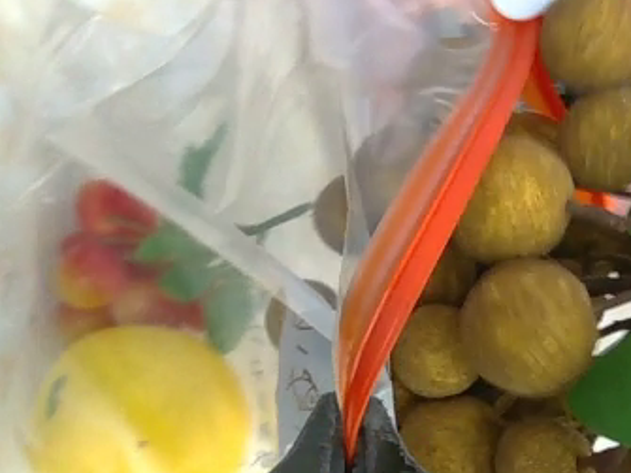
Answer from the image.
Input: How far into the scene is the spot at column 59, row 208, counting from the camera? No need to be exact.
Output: 33 cm
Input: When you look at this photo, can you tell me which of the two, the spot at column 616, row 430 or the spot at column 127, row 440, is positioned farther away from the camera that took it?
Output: the spot at column 127, row 440
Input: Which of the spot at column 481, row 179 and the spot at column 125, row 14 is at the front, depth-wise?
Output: the spot at column 481, row 179
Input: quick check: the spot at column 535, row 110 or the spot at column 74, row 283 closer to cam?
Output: the spot at column 535, row 110
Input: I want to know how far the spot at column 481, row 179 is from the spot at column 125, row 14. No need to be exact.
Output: 26 cm
